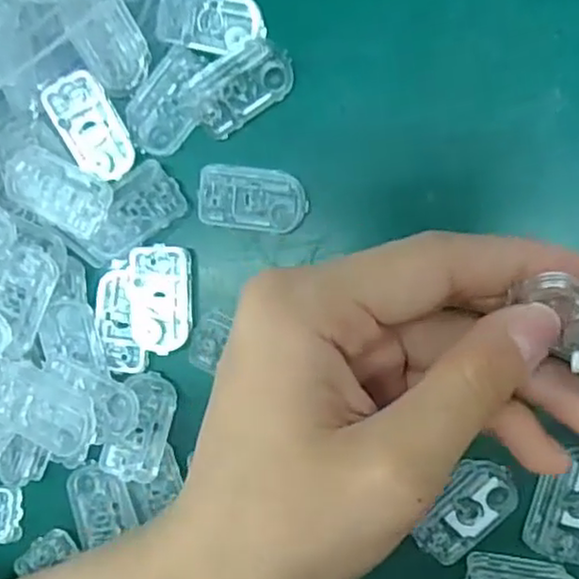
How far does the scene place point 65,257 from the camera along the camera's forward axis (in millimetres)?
236

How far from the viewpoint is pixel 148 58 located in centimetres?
23.3

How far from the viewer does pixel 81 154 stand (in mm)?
232

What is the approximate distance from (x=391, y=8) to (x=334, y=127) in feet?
0.141

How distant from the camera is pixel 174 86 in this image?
23.5 cm

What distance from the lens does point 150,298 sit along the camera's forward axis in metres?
0.234

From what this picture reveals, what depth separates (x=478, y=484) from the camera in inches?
8.64

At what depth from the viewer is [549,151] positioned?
0.224 m

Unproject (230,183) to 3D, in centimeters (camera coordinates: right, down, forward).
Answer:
(-2.0, -3.6, 23.0)

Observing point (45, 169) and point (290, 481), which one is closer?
point (290, 481)

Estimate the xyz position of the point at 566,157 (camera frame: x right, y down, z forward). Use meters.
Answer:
(0.089, -0.042, 0.224)

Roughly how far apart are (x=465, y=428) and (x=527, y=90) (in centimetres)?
12.8

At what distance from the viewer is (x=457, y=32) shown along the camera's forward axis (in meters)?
0.228

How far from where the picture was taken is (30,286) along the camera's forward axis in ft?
0.757

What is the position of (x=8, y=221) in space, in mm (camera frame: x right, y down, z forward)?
(-95, -23, 226)

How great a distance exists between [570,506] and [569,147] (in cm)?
11.6

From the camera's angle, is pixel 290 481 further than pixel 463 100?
No

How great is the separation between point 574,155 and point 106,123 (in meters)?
0.156

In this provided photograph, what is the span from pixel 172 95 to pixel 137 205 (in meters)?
0.040

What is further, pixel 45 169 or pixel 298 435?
pixel 45 169

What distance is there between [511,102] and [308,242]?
0.264 feet
